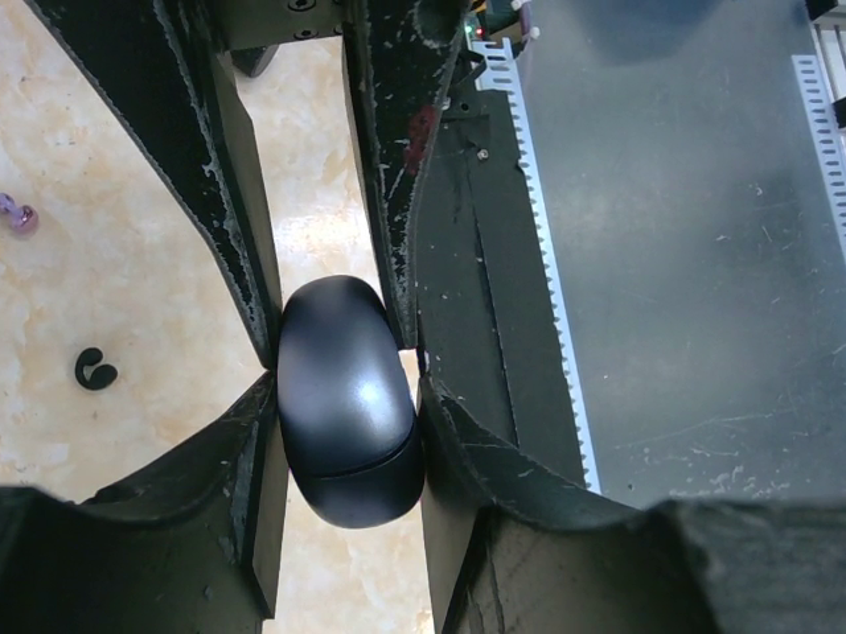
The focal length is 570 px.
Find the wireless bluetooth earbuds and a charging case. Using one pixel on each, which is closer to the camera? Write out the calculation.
Wireless bluetooth earbuds: pixel (13, 210), depth ≈ 34.3 cm
Charging case: pixel (348, 396), depth ≈ 10.7 cm
Compare the depths: 10.7 < 34.3
Answer: charging case
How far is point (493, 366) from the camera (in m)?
0.44
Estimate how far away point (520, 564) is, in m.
0.05
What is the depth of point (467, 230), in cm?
45.1
